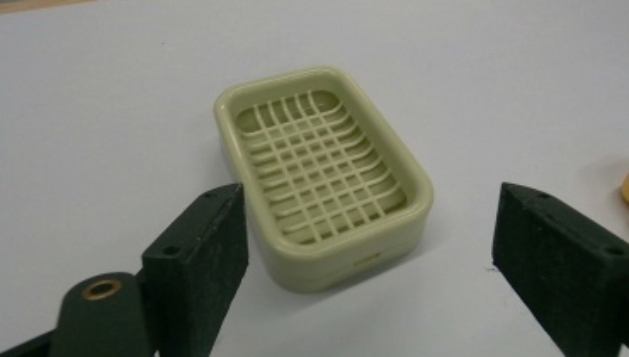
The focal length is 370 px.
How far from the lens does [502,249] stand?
0.303 feet

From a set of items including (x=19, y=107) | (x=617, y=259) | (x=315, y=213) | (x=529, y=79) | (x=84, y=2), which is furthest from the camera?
(x=84, y=2)

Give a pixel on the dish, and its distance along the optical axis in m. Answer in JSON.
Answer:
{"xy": [325, 175], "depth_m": 0.203}

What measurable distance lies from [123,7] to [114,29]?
3.6 cm

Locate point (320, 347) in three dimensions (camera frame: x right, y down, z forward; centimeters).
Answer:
(0.3, 7.4, 16.0)

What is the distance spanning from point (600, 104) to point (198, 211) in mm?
302

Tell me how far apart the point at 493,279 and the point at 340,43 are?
0.711 ft

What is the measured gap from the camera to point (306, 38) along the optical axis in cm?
31.0

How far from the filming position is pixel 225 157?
226 millimetres

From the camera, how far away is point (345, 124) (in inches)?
8.83

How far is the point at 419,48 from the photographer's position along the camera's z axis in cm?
30.2

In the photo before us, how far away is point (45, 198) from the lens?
0.688ft

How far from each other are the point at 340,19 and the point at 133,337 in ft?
1.06

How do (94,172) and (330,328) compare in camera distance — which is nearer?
(330,328)

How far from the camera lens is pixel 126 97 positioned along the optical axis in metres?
0.26

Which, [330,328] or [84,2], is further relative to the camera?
[84,2]

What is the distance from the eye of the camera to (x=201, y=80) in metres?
0.27

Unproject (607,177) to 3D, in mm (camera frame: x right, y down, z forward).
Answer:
(182, -1, 219)
